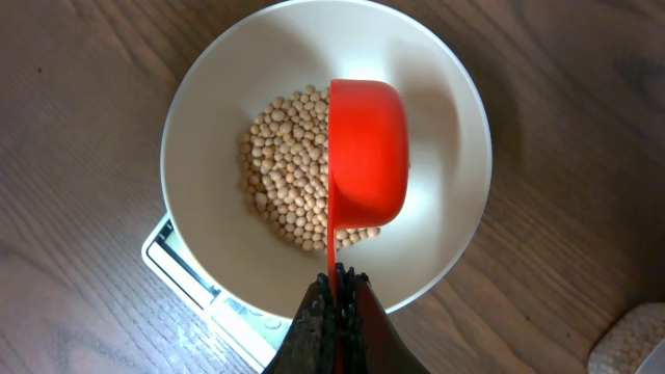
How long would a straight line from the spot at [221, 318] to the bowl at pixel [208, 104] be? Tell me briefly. roughly 16.3 cm
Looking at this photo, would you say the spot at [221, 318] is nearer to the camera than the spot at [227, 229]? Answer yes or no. no
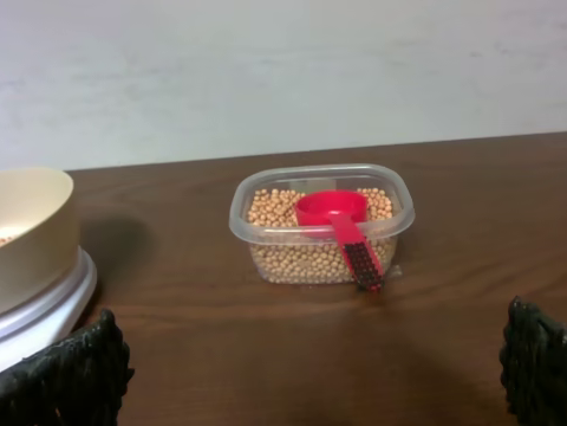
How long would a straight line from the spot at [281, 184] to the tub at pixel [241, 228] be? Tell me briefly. roughly 9.5 cm
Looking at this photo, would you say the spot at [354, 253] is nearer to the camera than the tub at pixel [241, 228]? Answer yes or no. yes
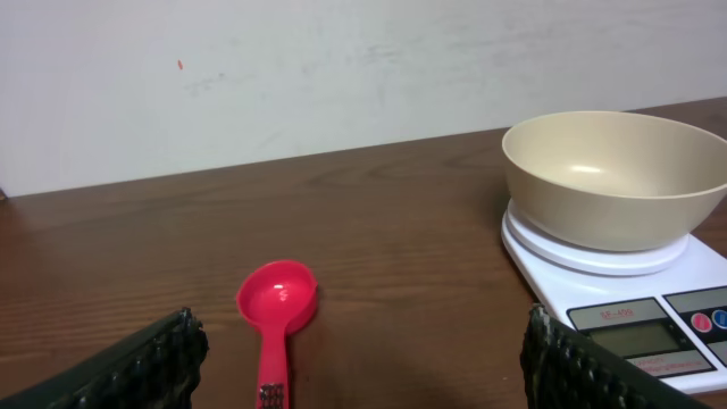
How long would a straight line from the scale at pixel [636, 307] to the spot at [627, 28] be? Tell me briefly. roughly 50.1 cm
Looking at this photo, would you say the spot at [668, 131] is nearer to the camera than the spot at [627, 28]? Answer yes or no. yes
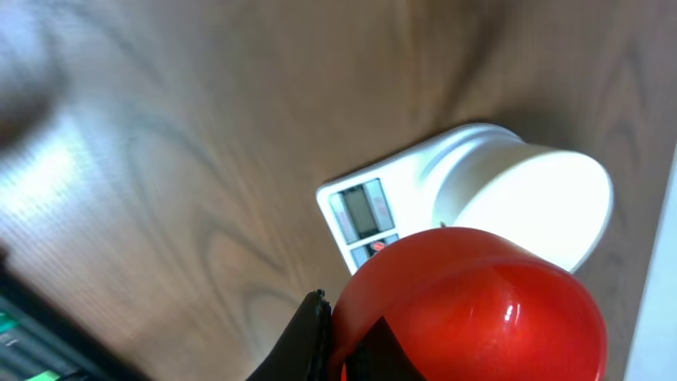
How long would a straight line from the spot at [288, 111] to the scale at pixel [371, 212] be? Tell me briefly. roughly 12.7 cm
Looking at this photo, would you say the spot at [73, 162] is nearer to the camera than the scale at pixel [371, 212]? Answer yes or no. yes
